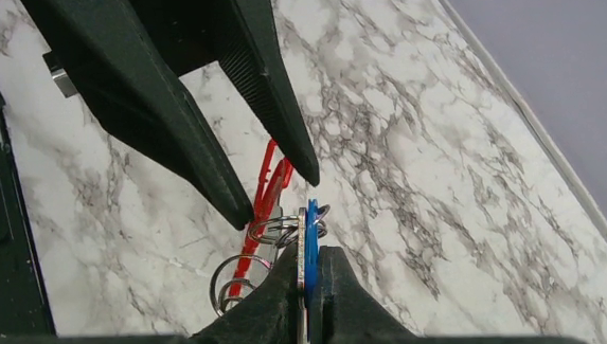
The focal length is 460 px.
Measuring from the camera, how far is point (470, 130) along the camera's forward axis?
0.69 meters

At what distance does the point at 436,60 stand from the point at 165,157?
26.58 inches

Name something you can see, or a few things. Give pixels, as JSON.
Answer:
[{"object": "small blue-and-silvery key", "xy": [310, 235]}]

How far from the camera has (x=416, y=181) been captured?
609mm

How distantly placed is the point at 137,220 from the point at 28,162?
0.404 feet

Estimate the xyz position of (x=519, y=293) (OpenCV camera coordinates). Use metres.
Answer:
(0.276, 0.155, 0.559)

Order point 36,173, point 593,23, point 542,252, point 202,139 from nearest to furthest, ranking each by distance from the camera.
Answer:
point 202,139 → point 36,173 → point 542,252 → point 593,23

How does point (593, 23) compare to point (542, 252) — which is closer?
point (542, 252)

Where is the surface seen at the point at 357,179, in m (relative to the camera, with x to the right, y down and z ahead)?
(0.070, 0.010, 0.583)

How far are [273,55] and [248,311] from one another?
83 mm

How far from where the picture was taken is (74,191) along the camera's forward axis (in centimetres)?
47.9

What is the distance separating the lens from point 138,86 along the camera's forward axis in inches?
5.16

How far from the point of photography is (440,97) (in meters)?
0.71

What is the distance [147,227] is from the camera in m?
0.48

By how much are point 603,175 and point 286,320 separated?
0.76m

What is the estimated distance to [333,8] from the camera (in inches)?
29.48

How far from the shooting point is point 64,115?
520 mm

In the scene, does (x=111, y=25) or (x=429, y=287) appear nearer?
(x=111, y=25)
